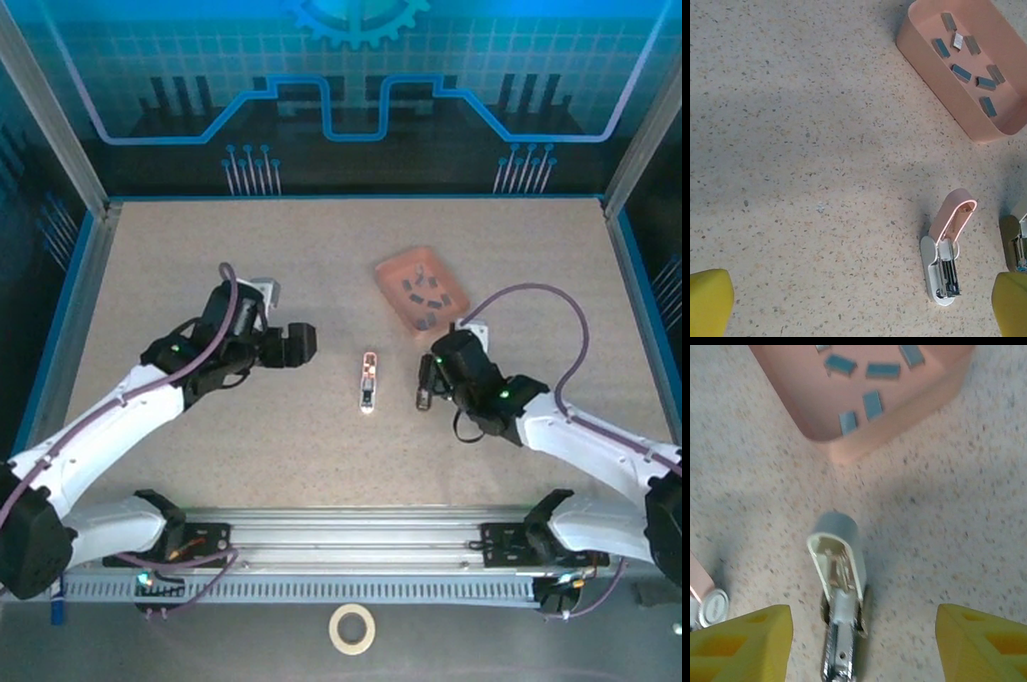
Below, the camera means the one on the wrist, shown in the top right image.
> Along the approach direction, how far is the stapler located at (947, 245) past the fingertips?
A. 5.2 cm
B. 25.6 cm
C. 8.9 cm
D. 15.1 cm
D
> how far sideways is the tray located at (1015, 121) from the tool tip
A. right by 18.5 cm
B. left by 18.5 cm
A
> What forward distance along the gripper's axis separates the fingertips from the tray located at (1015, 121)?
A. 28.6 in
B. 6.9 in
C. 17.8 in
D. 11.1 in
D
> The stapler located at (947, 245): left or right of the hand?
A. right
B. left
A
